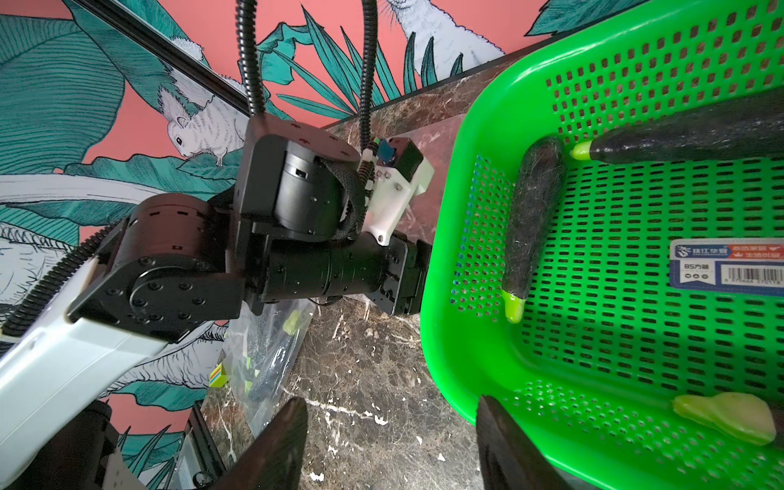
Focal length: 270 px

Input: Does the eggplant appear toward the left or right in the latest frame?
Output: right
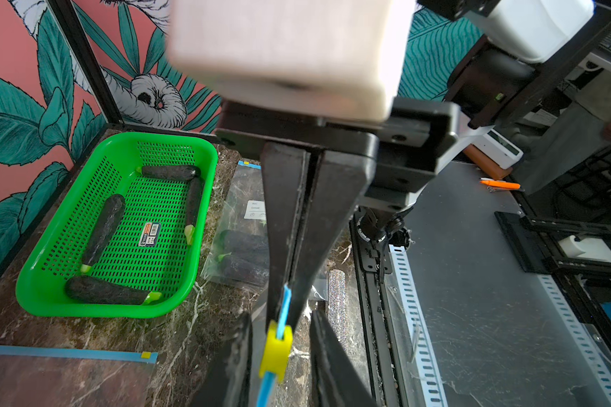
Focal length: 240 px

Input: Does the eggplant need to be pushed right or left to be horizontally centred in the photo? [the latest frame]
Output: right
